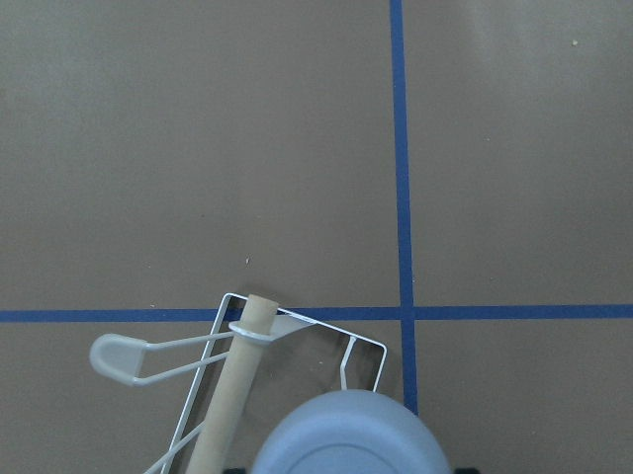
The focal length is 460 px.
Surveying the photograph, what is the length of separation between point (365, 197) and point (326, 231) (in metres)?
0.041

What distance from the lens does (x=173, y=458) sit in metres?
0.354

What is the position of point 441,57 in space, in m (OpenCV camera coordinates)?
(0.103, -0.149, 0.377)

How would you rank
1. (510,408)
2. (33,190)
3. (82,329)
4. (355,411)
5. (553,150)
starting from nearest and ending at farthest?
(355,411)
(510,408)
(553,150)
(82,329)
(33,190)

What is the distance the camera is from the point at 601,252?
13.40 inches

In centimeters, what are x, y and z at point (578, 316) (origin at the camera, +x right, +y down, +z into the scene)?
(19.2, 5.7, 33.6)

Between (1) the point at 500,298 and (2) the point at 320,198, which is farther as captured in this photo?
(2) the point at 320,198

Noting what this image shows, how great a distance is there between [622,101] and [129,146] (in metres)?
0.404

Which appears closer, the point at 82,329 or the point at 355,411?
the point at 355,411

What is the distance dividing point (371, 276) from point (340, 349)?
0.061 metres

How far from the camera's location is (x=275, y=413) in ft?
1.153

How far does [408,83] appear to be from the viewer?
377mm

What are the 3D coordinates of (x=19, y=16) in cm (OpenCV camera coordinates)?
(-28.4, -21.3, 43.5)

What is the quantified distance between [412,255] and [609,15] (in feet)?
0.819

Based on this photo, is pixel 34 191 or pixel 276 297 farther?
pixel 34 191

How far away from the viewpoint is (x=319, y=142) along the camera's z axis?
380 millimetres

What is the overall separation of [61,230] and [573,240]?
16.41 inches

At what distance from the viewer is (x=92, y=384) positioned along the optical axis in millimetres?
374

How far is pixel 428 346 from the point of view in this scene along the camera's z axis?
1.136 feet

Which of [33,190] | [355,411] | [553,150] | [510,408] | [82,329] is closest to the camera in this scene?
[355,411]

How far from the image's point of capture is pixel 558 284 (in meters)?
0.341

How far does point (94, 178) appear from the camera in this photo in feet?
1.314

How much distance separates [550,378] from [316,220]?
0.685ft
